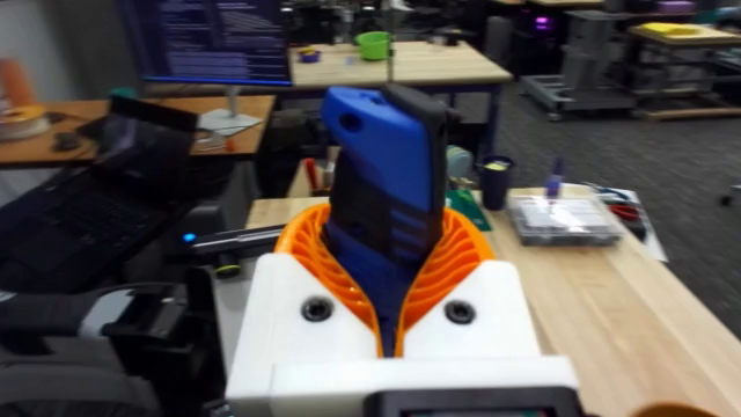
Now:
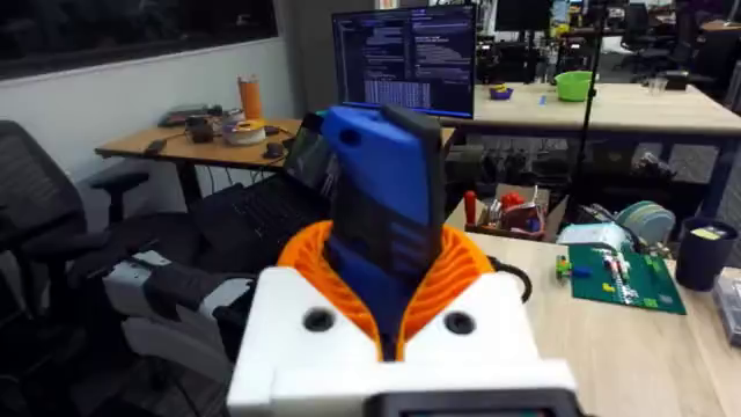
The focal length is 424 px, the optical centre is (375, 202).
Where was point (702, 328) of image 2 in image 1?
[503, 238]
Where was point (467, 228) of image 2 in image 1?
[314, 193]
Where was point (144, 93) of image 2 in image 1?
out of view
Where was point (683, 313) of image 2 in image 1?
[490, 229]
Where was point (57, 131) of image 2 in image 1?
out of view
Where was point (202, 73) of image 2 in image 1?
out of view
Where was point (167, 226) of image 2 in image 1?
out of view
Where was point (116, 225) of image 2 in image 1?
out of view
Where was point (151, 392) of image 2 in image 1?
out of view
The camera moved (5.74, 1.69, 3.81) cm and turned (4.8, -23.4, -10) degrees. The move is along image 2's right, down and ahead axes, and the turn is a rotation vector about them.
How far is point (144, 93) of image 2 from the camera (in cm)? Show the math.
Same point in image 1: out of view, so can't triangulate
Depth ≈ 229.1 cm
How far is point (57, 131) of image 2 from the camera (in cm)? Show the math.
Same point in image 1: out of view, so can't triangulate
Depth ≈ 192.5 cm
